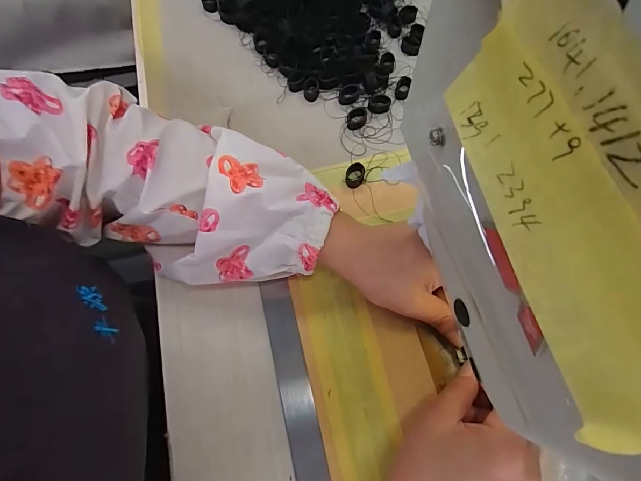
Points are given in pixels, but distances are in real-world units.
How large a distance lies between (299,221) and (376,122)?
148 mm

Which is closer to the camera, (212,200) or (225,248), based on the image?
(212,200)

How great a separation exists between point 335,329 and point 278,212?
97 millimetres

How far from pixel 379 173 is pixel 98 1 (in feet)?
1.70

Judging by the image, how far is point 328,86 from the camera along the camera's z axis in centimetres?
34.3

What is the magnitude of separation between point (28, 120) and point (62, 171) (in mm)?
29

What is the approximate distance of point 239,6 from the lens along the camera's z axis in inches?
14.65

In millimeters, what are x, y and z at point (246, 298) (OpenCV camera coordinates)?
(-57, 45, 288)

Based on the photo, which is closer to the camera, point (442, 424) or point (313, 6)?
point (442, 424)

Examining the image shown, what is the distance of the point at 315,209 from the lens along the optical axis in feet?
0.78

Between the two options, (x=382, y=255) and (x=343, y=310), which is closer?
(x=382, y=255)

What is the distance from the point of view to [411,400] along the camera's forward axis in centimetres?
24.9

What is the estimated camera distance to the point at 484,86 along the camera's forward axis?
3.08 inches

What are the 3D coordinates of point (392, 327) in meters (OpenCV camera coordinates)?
(0.055, 0.066, 0.267)

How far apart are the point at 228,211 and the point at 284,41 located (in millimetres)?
219

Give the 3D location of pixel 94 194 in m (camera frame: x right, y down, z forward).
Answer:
(-0.140, -0.029, 0.238)

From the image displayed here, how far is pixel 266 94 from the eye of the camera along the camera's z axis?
34.9 centimetres

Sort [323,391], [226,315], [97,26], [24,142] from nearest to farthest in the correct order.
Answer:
[24,142], [323,391], [226,315], [97,26]

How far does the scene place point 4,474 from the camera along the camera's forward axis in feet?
0.51

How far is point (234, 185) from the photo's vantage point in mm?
227

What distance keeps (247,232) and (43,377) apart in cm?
12.5

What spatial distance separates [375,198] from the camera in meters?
0.31

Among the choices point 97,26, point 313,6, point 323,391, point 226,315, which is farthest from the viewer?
point 97,26
